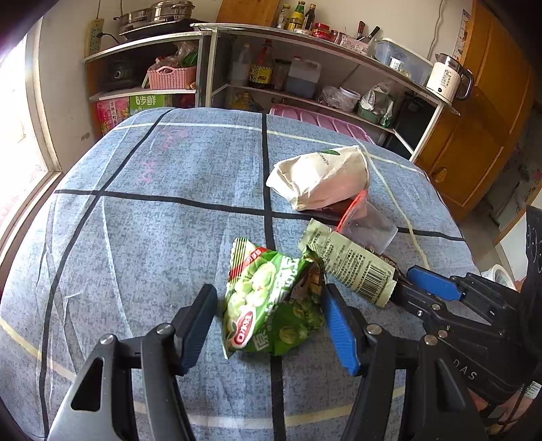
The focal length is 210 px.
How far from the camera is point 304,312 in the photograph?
0.370 ft

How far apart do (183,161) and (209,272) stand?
0.432ft

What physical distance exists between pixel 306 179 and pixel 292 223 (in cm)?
3.8

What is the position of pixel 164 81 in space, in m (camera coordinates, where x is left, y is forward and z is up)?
(0.432, 0.618, 0.632)

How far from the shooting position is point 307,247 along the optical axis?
13.8 cm

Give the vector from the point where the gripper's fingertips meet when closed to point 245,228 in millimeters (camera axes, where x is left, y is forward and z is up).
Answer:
(17, 29, 38)

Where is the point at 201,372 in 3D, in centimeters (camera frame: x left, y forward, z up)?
(3.6, 9.2, -7.6)

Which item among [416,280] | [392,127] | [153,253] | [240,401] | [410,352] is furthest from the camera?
[392,127]

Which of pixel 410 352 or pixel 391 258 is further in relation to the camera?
pixel 391 258

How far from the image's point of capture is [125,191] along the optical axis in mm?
157

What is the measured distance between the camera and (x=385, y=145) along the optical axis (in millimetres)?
1094

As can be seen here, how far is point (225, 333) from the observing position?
98mm

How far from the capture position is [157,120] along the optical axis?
24.8 cm

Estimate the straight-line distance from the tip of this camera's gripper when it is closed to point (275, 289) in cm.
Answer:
3.5

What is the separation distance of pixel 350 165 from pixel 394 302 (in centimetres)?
12.1

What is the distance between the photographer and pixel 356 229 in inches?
7.15

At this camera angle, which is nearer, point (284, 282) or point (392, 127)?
point (284, 282)

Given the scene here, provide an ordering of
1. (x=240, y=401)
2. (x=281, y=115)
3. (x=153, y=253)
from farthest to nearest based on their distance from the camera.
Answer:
1. (x=281, y=115)
2. (x=153, y=253)
3. (x=240, y=401)

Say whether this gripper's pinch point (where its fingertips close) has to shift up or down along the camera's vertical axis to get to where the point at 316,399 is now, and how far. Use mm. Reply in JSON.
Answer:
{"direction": "down", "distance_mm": 62}

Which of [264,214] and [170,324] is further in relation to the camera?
[264,214]

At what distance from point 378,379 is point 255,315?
6.2 cm

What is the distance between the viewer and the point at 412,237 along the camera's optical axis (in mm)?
193

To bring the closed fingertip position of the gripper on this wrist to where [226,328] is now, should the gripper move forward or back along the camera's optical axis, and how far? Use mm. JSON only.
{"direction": "back", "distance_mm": 32}

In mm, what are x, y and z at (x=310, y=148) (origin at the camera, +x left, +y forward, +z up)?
(-57, 257, 113)

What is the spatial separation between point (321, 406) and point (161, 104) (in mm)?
1114

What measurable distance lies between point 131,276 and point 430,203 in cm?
38.3

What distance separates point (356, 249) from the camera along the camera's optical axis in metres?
0.138
